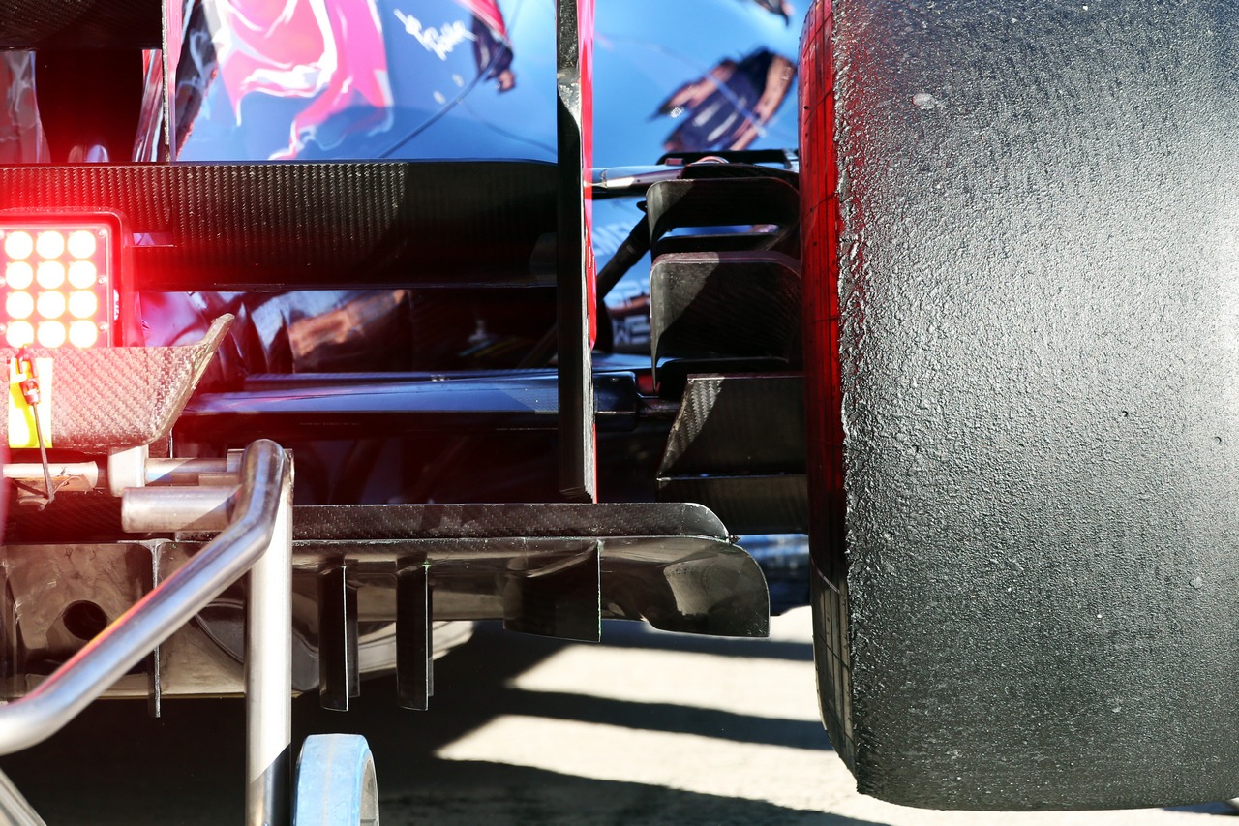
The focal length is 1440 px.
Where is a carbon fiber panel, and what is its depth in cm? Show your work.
Location: (500, 521)
Endpoints: (292, 521), (716, 521)
Apparent size = 716 - 292 = 424 px
True size: about 29.8 cm
Distance from the camera = focal length * true size / apparent size = 1440 * 29.8 / 424 = 101.2 cm
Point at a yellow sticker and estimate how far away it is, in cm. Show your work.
Location: (26, 411)
Endpoints: (26, 446), (36, 358)
Apparent size = sqrt((36 - 26)^2 + (446 - 358)^2) = 89 px
True size: about 5.6 cm
Distance from the camera = focal length * true size / apparent size = 1440 * 5.6 / 89 = 90.6 cm
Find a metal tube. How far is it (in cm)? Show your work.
Location: (270, 676)
Endpoints: (265, 825), (290, 471)
Apparent size = sqrt((290 - 265)^2 + (825 - 471)^2) = 355 px
True size: about 21.6 cm
Distance from the camera = focal length * true size / apparent size = 1440 * 21.6 / 355 = 87.6 cm
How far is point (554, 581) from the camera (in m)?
1.070
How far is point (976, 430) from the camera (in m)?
0.861
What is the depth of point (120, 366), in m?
0.930
